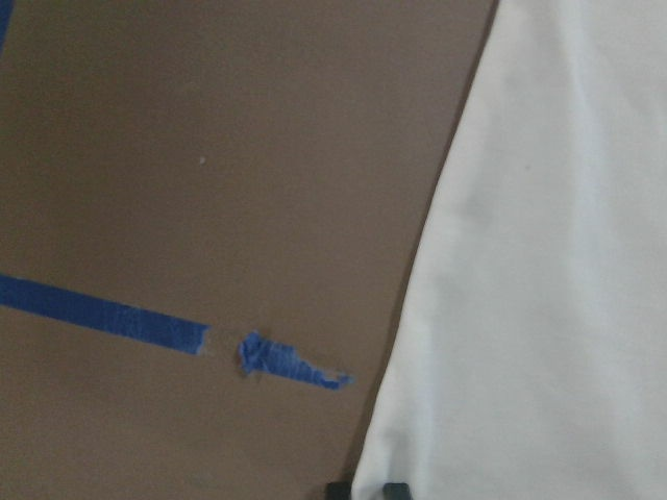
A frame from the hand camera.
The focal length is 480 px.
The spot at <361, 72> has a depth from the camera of 16 centimeters.
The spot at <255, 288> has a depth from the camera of 16 centimeters.
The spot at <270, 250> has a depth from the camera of 16 centimeters.
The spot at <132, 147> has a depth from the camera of 16 centimeters.
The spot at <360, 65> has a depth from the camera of 16 centimeters.
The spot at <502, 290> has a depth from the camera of 16 centimeters.
